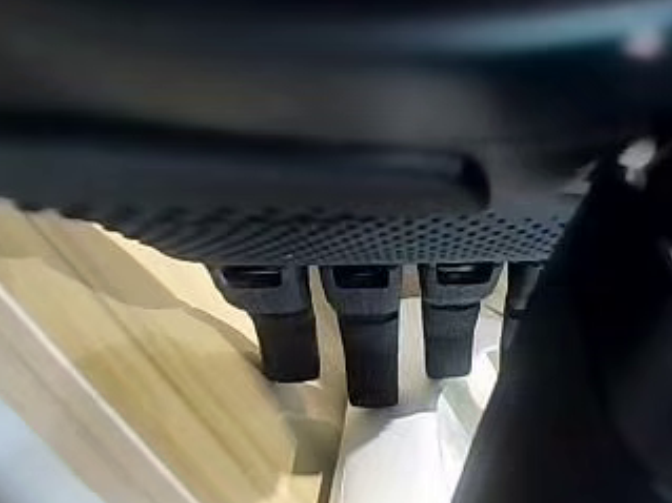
Question: Could you estimate how far the surface at (196, 99) is from the camera? [centimetres] No need to be exact.
Answer: About 6 centimetres

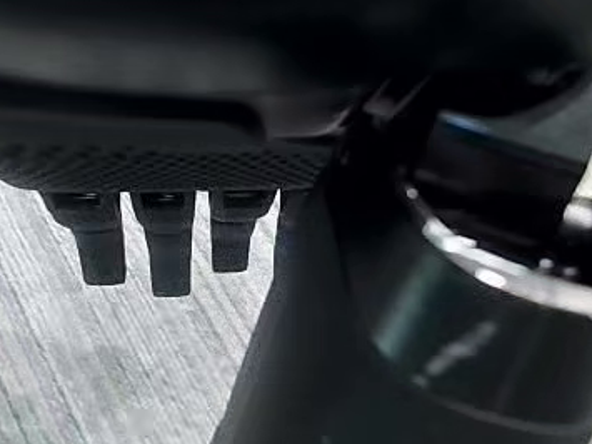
Question: Could you estimate how far the surface at (39, 247) is from the camera? [centimetres] No need to be exact.
Answer: About 24 centimetres

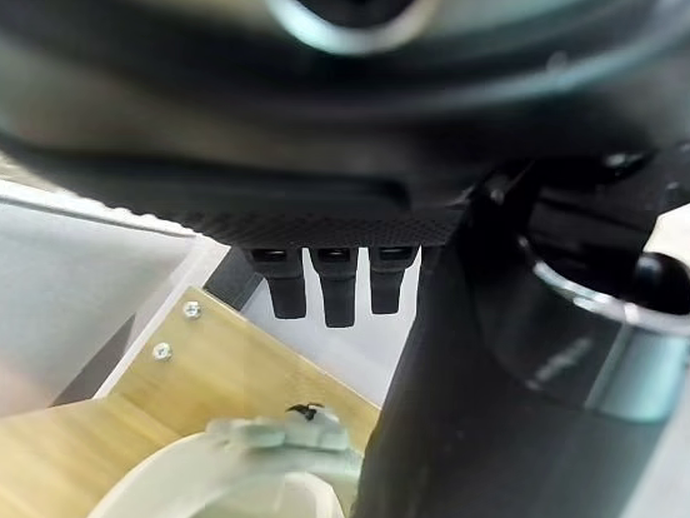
Question: Could you estimate how far the surface at (168, 499) is from the camera? [centimetres] No need to be exact.
Answer: About 14 centimetres

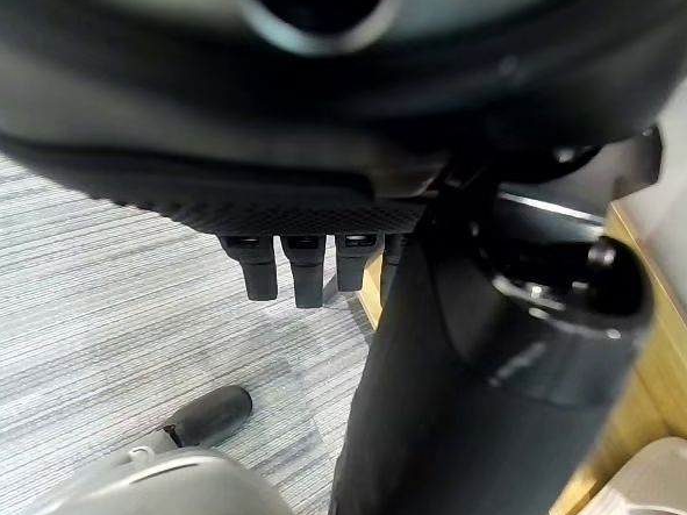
Question: Could you estimate how far the surface at (601, 188) is from the camera? [centimetres] No need to be exact.
Answer: About 6 centimetres

